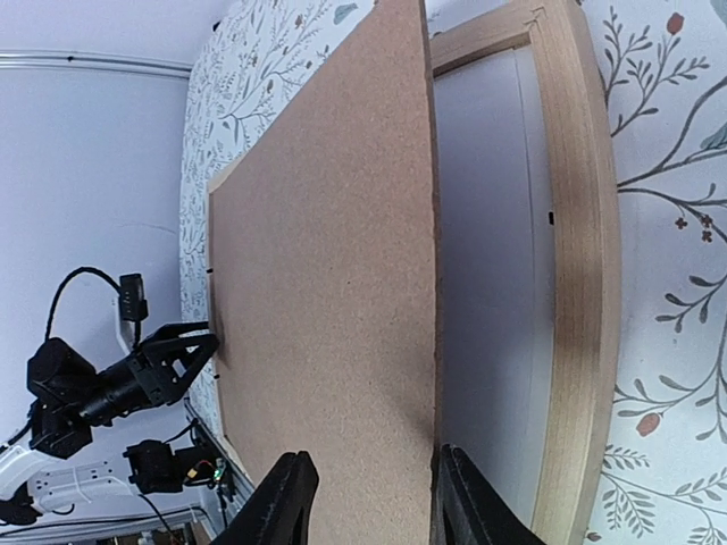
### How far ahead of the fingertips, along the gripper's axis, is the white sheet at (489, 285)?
8.9 centimetres

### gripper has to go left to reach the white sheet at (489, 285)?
Nope

